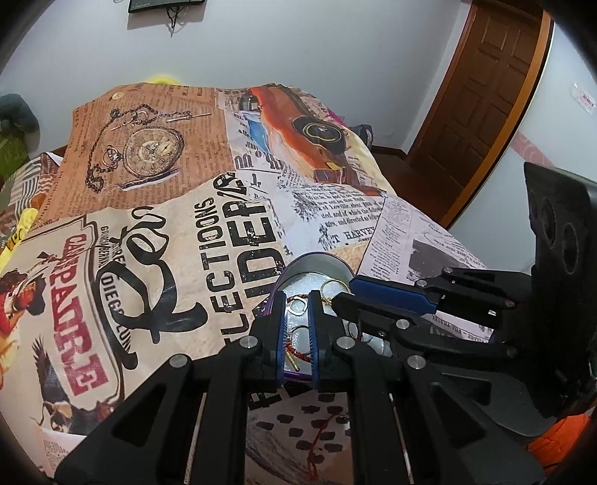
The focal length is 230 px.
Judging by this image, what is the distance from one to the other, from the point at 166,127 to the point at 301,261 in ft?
1.427

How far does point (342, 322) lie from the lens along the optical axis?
0.308 ft

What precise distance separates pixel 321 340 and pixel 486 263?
1.268 meters

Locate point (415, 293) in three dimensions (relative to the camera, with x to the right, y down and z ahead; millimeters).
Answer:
(69, 31, 121)

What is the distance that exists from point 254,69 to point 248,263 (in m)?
1.316

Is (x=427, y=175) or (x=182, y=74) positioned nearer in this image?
(x=182, y=74)

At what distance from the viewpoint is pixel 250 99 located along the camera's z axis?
0.584 m

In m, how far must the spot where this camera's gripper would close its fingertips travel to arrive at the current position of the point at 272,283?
0.061

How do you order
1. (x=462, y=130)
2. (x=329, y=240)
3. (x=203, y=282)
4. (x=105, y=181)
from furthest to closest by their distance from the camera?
(x=462, y=130), (x=105, y=181), (x=329, y=240), (x=203, y=282)

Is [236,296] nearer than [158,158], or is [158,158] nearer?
[236,296]

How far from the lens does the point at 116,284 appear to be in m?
0.153

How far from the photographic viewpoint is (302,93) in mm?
633

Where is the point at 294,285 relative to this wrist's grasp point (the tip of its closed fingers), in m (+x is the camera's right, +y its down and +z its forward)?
(-0.003, -0.002, 0.037)

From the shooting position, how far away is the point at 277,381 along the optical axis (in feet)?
0.217

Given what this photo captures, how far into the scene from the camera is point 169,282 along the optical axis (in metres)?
0.154

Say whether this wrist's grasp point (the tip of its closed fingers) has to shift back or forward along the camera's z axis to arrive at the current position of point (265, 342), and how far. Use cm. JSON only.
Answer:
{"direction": "back", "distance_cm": 5.0}

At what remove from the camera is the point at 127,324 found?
0.139 m

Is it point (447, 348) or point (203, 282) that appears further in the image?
point (203, 282)

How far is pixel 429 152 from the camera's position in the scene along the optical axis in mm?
1690

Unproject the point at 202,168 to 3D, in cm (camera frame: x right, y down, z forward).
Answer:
(-16.7, -12.5, 35.8)

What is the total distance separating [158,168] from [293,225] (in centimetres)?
29.8

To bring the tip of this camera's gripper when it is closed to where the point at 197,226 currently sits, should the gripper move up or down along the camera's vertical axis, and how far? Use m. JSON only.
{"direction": "up", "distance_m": 0.048}

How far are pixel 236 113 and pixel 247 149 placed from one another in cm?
20.9

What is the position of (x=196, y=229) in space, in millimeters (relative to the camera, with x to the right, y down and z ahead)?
(-93, -10, 193)

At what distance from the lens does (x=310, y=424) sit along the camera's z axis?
0.368 ft

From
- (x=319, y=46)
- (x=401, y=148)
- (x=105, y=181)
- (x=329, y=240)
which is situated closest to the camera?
(x=329, y=240)

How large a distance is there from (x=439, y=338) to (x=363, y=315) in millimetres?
45
